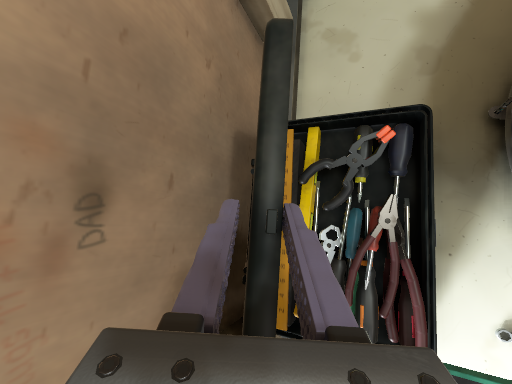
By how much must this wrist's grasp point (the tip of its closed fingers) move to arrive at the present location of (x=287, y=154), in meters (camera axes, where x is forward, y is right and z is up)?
(0.189, 0.044, 0.071)

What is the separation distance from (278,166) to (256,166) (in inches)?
0.61

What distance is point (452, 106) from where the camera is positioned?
1.225 feet

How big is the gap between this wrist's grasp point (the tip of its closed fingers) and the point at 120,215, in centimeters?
12.8

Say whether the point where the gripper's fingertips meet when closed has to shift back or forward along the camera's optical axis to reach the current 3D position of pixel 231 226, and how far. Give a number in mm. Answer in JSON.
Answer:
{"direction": "back", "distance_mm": 40}

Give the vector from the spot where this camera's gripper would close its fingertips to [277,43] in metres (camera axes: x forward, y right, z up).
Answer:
(0.007, 0.013, 0.124)

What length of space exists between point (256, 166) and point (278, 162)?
0.016 meters

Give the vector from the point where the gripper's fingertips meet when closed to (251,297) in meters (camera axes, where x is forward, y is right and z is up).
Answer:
(-0.014, -0.006, -0.055)

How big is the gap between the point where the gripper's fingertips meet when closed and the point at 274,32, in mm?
134

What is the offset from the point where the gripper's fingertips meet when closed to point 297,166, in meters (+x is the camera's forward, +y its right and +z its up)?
(0.183, 0.059, 0.052)

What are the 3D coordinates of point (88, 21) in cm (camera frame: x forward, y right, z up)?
(18.0, -12.8, 13.1)

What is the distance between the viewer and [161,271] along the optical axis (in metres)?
0.247

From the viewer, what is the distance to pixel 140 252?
224 millimetres

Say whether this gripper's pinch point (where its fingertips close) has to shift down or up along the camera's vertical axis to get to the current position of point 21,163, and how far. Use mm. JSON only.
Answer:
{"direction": "up", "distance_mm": 32}

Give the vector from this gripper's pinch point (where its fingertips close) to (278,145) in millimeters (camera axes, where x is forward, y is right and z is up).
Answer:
(-3, 12, 47)

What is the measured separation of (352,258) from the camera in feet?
1.046

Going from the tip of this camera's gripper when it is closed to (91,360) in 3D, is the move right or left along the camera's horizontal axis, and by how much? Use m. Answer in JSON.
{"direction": "left", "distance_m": 0.038}

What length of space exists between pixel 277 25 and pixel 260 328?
0.704 feet

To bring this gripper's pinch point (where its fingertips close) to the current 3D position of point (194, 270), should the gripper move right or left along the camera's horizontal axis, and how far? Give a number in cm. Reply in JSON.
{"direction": "left", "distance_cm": 2.7}

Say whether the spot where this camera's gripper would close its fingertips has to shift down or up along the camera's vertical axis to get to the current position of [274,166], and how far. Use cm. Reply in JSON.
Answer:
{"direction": "up", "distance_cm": 3.2}
